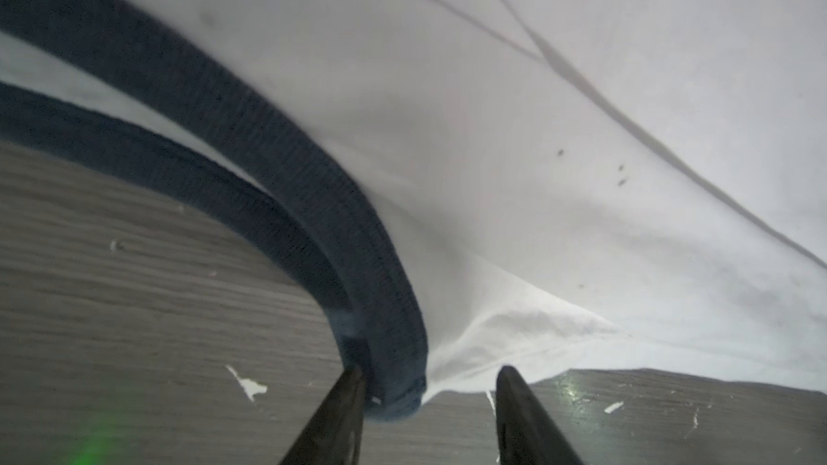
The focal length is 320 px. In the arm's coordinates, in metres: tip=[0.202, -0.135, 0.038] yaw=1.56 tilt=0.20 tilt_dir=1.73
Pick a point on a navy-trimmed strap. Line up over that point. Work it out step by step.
Navy-trimmed strap: pixel (210, 108)
Where the gripper would land: (405, 322)
Offset right in the picture ≈ -0.049 m
Offset up in the picture ≈ 0.073 m
Picture right, in the arm's axes = (cos(yaw), sin(yaw)) = (cos(1.56), sin(1.56)) = (0.011, 1.000)
Picture up, in the arm's axes = (-sin(yaw), cos(yaw)) = (-1.000, 0.011)
Move = offset right × picture right + offset up × picture up = -0.049 × (0.011, 1.000) + 0.073 × (-1.000, 0.011) = (-0.074, -0.048) m
Target = tip + move = (0.202, -0.135) + (-0.074, -0.048) = (0.128, -0.183) m
Length of the move = √((-0.074)² + (-0.048)²) = 0.088 m
Already lined up (within 0.02 m)? 0.088 ≥ 0.02, so no
